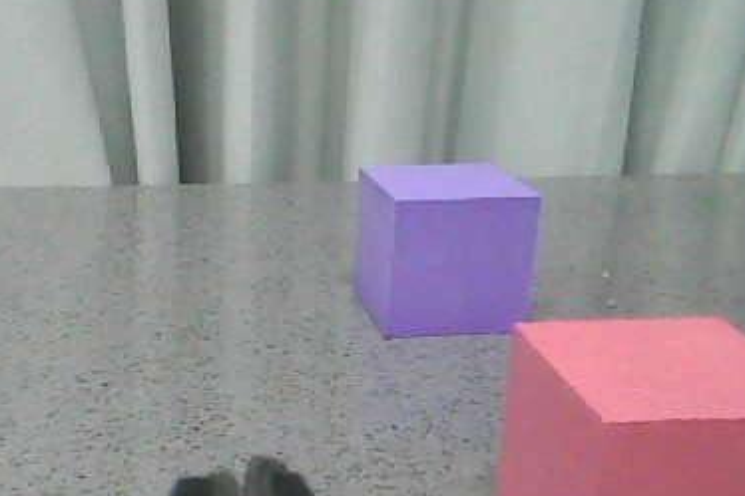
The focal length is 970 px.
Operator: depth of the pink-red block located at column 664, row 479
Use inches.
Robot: Depth: 8.8 in.
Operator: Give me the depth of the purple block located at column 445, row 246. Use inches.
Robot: The depth is 15.6 in.
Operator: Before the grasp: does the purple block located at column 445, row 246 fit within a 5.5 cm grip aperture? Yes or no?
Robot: No
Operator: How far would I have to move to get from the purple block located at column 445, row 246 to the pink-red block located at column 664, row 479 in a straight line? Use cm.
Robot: I'd say 18.5 cm.
